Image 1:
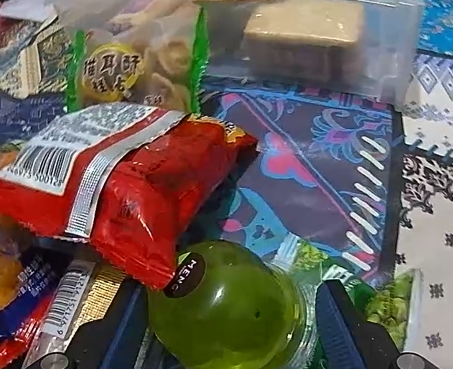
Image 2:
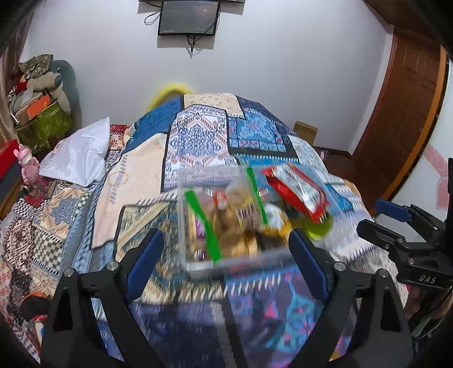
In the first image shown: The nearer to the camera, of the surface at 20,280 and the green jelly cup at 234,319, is the green jelly cup at 234,319.
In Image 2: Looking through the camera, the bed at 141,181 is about 34 cm away.
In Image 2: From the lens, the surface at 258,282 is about 22 cm away.
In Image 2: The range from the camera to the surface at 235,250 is 19 cm.
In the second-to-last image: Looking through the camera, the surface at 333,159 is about 19 cm away.
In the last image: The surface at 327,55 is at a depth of 103 cm.
